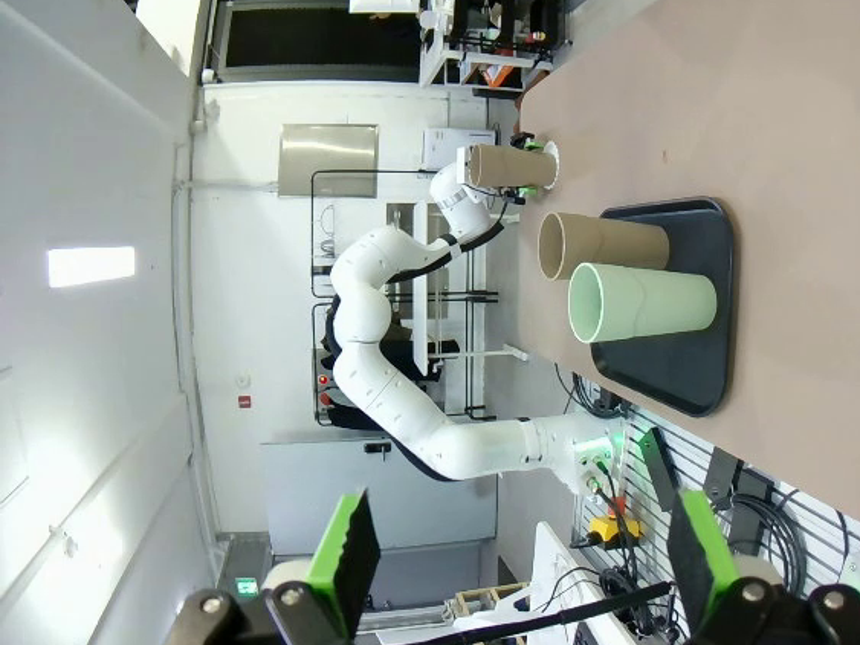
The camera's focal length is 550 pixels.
Question: How far off is the mint cup at (x=616, y=301) from the black tray at (x=674, y=369)? Answer in millimetres.
Answer: 199mm

Question: Tell me how wide the mint cup at (x=616, y=301) is. Answer in millimetres.
Answer: 72mm

Question: Is it the mint cup at (x=616, y=301) or the black tray that's farther from the camera?
Answer: the black tray

